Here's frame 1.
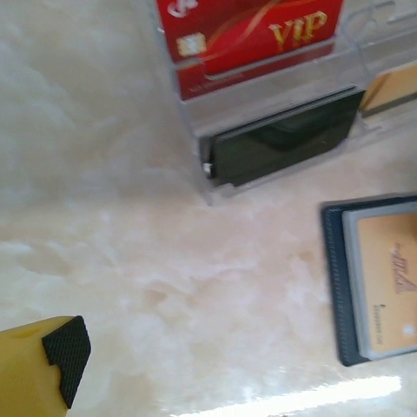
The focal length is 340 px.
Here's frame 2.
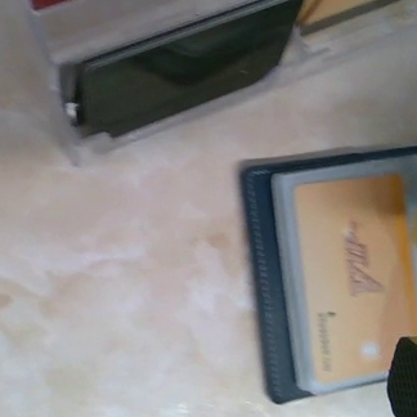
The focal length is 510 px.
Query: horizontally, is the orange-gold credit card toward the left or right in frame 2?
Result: right
